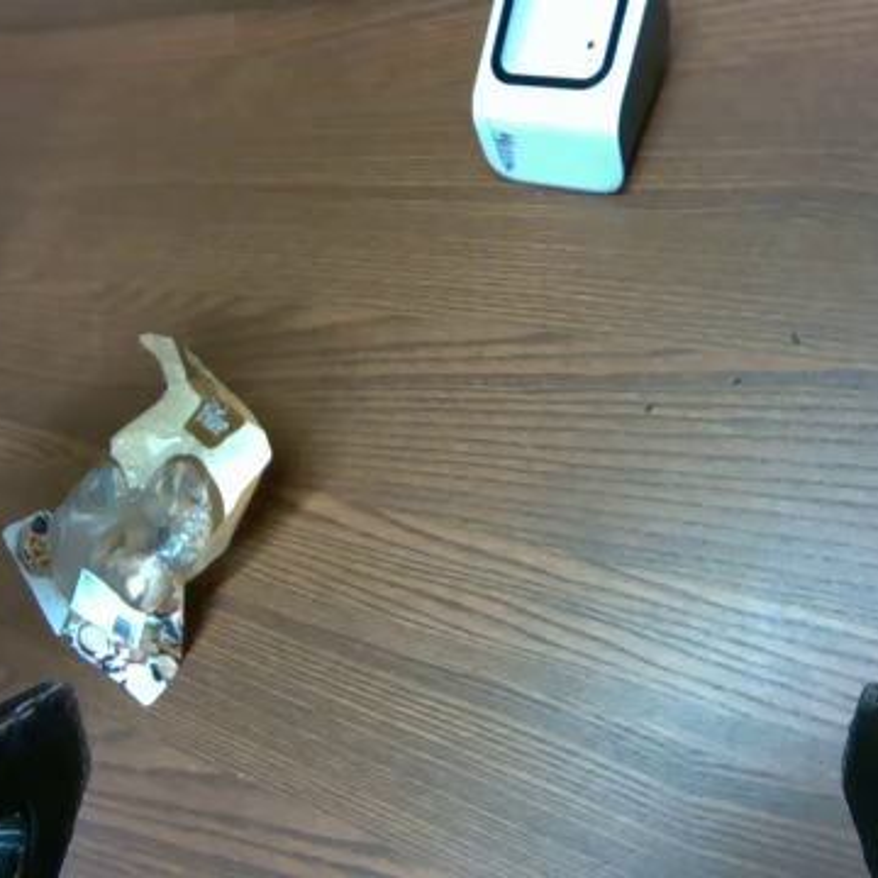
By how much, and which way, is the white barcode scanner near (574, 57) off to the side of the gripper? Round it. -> I'd say 6 centimetres to the right.
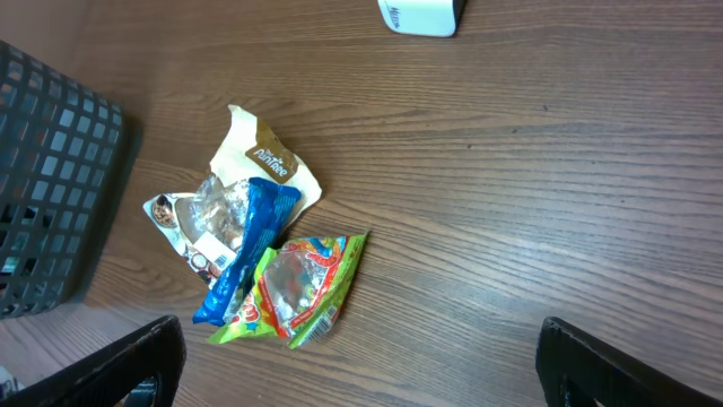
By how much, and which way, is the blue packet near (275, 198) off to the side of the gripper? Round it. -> I'd say 10 centimetres to the left.
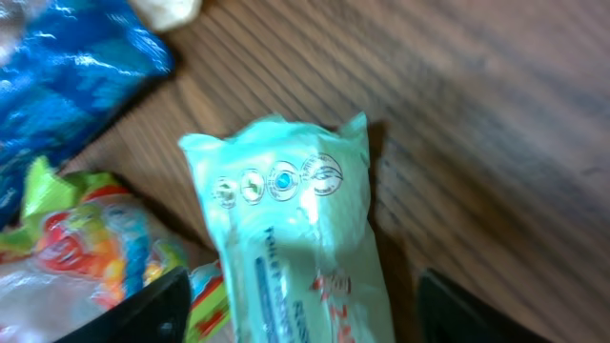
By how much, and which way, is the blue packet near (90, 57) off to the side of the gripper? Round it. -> I'd say 10 centimetres to the left.
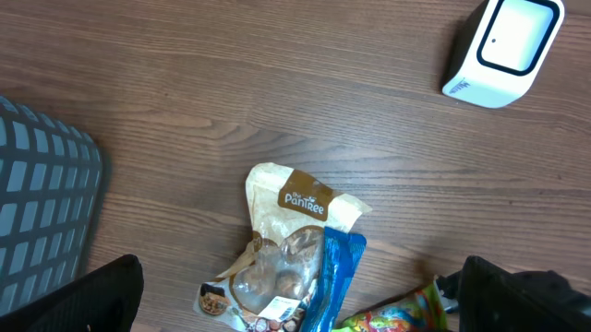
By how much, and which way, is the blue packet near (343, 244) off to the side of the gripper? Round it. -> I'd say 6 centimetres to the right.
